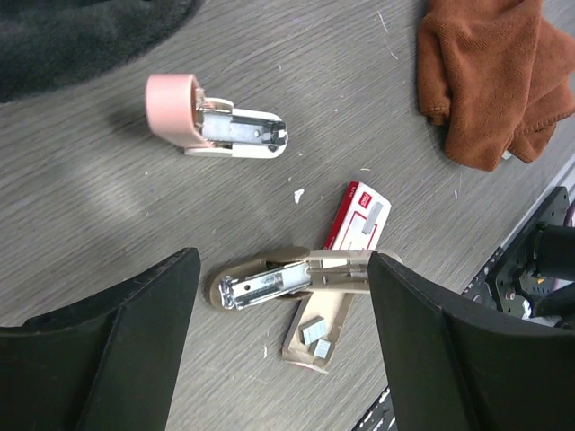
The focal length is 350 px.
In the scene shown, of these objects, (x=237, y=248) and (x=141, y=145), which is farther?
(x=237, y=248)

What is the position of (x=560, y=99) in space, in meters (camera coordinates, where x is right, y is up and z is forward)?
(0.245, 0.106, 0.314)

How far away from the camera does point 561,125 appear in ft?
1.508

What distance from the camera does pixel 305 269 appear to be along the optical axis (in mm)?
218

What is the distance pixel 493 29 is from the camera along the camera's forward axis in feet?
0.884

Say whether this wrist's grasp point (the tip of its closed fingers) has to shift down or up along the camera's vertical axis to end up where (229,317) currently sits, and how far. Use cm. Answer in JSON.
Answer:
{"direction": "down", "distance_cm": 4.5}

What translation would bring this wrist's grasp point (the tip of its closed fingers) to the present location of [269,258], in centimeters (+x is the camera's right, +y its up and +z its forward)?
(-0.9, -0.8, 6.7)

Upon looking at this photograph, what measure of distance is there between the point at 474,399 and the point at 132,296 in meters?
0.082

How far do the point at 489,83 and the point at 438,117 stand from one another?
0.045 meters

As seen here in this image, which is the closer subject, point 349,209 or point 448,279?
point 349,209

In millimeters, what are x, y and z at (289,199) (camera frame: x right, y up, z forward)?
(1, 11, 234)

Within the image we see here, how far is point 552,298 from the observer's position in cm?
12.6

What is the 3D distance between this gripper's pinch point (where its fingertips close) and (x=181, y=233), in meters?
0.074

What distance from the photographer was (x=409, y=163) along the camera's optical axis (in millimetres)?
296

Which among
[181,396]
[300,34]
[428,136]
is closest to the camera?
[181,396]

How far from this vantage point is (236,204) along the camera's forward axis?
0.213 m

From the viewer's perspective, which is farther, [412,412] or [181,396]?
[181,396]

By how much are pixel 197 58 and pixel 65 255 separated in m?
0.122

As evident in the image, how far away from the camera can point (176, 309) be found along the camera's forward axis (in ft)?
0.393

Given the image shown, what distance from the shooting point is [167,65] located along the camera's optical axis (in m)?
0.185

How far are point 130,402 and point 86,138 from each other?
5.13 inches

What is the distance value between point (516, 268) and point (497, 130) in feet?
0.609

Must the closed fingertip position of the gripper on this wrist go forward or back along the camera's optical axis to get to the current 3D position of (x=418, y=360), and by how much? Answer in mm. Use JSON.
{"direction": "back", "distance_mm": 55}

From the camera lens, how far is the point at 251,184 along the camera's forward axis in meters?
0.217

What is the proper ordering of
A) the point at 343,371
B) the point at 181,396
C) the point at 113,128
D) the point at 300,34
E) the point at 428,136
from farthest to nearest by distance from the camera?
the point at 428,136, the point at 343,371, the point at 300,34, the point at 181,396, the point at 113,128

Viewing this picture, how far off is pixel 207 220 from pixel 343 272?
8.6 cm

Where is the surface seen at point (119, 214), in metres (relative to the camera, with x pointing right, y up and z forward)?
(-0.085, 0.001, 0.178)
